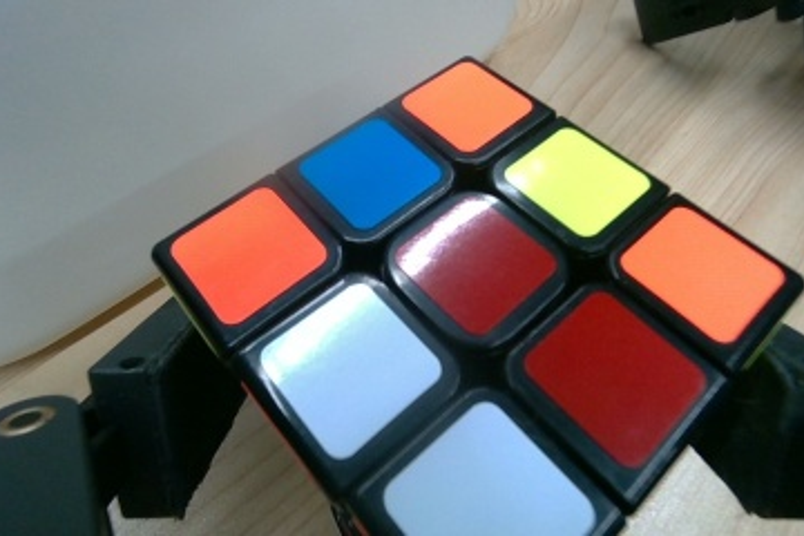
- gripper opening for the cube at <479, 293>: 1.5 cm
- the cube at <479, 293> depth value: 5.0 cm
